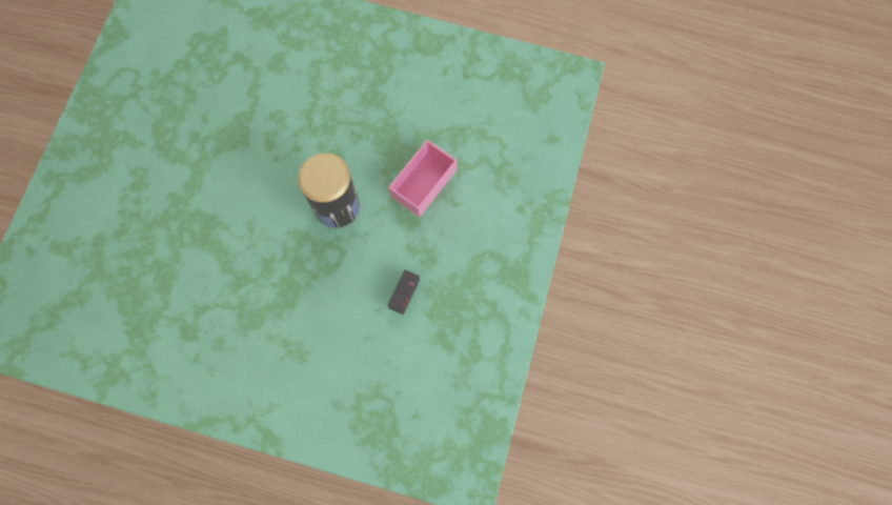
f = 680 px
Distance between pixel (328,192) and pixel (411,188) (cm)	16.4 cm
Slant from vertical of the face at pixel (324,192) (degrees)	89°
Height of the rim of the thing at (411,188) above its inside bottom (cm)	3.6 cm
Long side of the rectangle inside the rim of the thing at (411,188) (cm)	8.6 cm
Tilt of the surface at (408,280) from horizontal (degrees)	1°
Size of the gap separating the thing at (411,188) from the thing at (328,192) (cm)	4.5 cm
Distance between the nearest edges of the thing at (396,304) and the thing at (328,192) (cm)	10.7 cm
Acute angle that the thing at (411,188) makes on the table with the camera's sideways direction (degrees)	54°
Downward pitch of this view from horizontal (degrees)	75°
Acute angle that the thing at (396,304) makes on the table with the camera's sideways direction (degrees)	66°
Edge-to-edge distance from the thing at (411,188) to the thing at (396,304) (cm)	8.5 cm
